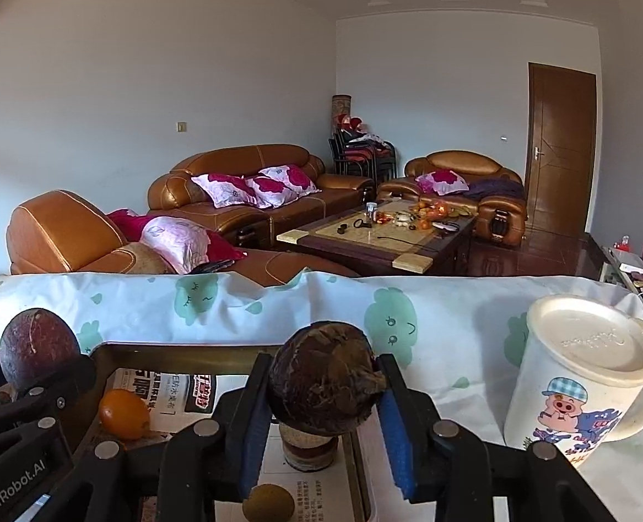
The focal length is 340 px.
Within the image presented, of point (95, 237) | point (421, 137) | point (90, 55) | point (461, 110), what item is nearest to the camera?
point (95, 237)

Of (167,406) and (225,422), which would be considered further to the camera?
(167,406)

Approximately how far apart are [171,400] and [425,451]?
0.230 meters

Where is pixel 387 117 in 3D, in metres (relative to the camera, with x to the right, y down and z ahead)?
(0.877, -1.930, 4.180)

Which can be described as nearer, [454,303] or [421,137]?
[454,303]

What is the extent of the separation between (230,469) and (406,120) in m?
4.573

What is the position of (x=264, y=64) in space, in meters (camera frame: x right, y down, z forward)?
(-0.626, -2.171, 3.237)

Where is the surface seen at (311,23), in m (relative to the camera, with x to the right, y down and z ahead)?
(-0.139, -3.133, 3.667)

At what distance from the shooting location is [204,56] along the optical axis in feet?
8.537

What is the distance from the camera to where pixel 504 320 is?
262 millimetres

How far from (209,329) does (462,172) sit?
150.12 inches

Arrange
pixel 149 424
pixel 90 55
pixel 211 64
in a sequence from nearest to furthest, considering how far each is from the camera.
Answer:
1. pixel 149 424
2. pixel 90 55
3. pixel 211 64

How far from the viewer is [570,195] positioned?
10.868 feet

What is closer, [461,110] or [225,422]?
[225,422]

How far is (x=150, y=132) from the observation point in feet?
7.736

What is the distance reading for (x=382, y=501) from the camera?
0.159m

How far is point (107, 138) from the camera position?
2051 millimetres

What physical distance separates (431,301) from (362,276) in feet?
4.112

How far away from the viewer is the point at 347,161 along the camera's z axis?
402.6 centimetres

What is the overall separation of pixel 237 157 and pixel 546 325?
10.084 feet

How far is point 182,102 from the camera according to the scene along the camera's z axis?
254.4 centimetres

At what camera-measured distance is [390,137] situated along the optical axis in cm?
423.8

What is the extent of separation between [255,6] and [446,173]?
280.6 cm
